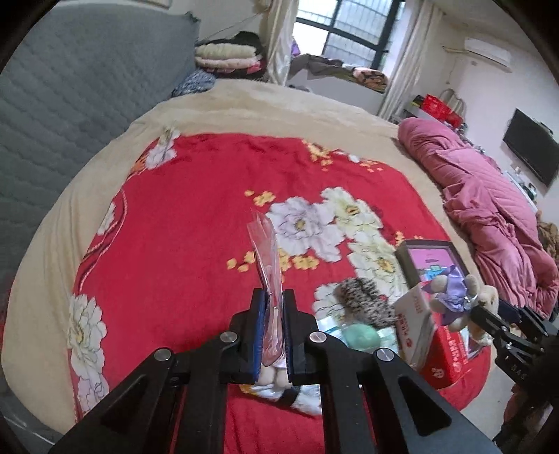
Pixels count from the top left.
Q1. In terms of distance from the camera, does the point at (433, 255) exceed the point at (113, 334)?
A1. Yes

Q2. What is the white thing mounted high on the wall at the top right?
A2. An air conditioner

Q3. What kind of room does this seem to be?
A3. A bedroom

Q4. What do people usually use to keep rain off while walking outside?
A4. An umbrella

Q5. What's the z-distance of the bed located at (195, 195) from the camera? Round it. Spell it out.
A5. Sixteen inches

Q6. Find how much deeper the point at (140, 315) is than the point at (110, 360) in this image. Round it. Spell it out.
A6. Three inches

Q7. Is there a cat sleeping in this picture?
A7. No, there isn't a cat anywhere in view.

